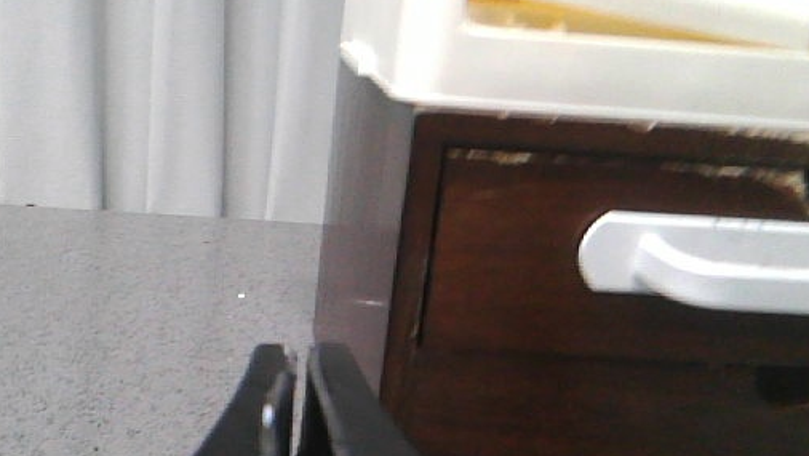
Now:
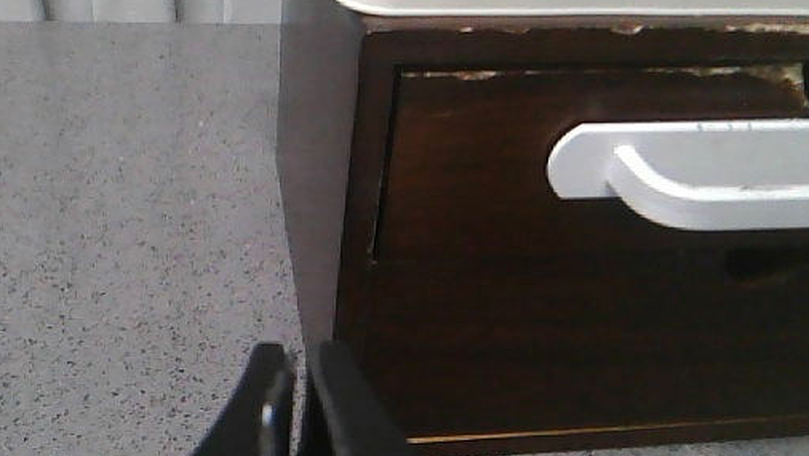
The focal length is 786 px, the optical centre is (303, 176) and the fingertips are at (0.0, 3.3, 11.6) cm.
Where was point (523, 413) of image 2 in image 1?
out of view
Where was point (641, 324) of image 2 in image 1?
[681, 446]
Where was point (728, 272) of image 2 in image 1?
[760, 394]
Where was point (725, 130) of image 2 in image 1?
[738, 229]
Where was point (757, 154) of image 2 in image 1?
[771, 254]
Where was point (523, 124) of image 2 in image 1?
[557, 209]
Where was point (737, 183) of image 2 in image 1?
[755, 262]
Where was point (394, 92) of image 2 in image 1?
[440, 169]
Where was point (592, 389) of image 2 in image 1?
out of view
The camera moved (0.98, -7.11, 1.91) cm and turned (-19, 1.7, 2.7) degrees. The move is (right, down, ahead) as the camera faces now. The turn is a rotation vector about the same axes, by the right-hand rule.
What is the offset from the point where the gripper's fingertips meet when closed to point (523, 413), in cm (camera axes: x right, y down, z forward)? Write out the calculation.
In image 1: out of view, so can't triangulate
Depth ≈ 34.7 cm
Right of the camera = (x - centre x) × depth / focal length = (523 - 303) × 34.7 / 786 = 9.7 cm
Down from the camera = (y - centre y) × depth / focal length = (413 - 176) × 34.7 / 786 = 10.5 cm
Offset = (right, down, depth) - fingertips = (9.7, 10.5, 34.7) - (0.0, 3.3, 11.6) = (9.7, 7.2, 23.1) cm
Is that point where the fingertips would close? no
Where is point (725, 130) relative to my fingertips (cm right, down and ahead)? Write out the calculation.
In image 1: (738, 229)
Lens distortion: small
Without the rotation = (738, 229) rotated by (19, -1.7, -2.7) degrees = (719, -56)
Shift in y = -56 - 130 = -186 px
Pixels from centre = -56 - 176 = -232 px
Depth = (focal length × move down - pixels from centre × move ahead) / shift = (786 × (-7.11) - (-232) × 1.91) / (-186) = (-5588.46 - (-443.12)) / (-186) = -5145.34 / (-186) = 27.7 cm
Right of the camera ≈ 14.7 cm
Down from the camera ≈ -1.6 cm
Offset = (right, down, depth) - fingertips = (14.7, -1.6, 27.7) - (0.0, 3.3, 11.6) = (14.7, -4.9, 16.1) cm
Is that point where the fingertips would close? no
